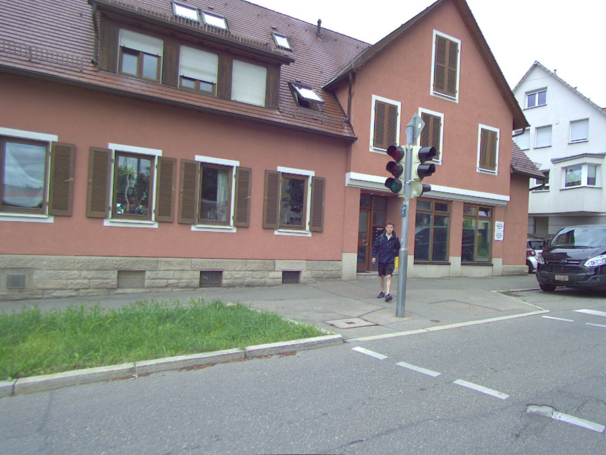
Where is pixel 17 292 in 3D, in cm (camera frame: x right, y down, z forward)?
(-586, 128, 766)

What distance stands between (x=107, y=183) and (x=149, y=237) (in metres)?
1.47

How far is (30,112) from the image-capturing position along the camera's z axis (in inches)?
305

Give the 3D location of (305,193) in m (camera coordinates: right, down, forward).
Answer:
(0.06, -0.96, 10.84)

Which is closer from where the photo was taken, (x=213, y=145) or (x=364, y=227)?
(x=213, y=145)

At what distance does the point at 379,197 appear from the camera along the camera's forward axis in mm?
13576

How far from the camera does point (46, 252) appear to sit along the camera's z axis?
784 cm

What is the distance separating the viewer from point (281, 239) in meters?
10.4

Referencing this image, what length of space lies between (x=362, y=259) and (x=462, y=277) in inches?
130

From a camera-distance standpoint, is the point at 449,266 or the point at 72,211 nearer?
the point at 72,211

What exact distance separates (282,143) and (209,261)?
12.1 ft

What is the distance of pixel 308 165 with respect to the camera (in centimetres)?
1077

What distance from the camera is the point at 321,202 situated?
36.0 feet

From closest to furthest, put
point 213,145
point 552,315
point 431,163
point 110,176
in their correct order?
point 552,315
point 110,176
point 213,145
point 431,163

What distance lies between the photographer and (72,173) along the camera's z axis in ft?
26.7

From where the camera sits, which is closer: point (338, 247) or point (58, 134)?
point (58, 134)

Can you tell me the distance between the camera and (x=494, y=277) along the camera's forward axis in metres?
12.7

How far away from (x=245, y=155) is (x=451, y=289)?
20.7 ft

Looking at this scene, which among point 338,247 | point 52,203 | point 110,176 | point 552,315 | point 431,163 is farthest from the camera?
point 431,163

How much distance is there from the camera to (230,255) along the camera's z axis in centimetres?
970

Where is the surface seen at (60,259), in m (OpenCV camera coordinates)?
(-5.18, 0.66, 7.97)

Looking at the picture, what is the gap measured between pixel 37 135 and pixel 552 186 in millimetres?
26542

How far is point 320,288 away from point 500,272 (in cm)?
889
